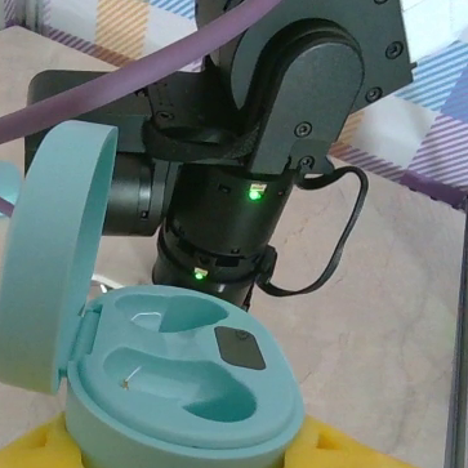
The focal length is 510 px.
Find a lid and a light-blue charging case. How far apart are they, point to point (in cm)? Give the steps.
Lid: at (56, 226), depth ≈ 7.6 cm
Light-blue charging case: at (205, 445), depth ≈ 7.0 cm
Difference in the image plane ≈ 3.8 cm
Depth difference = 7.6 − 7.0 = 0.6 cm
Total distance = √(difference in the image plane² + depth difference²) = √(3.8² + 0.6²) = 3.8 cm
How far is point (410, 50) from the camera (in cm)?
18.7
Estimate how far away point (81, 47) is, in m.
0.84
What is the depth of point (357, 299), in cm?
48.2
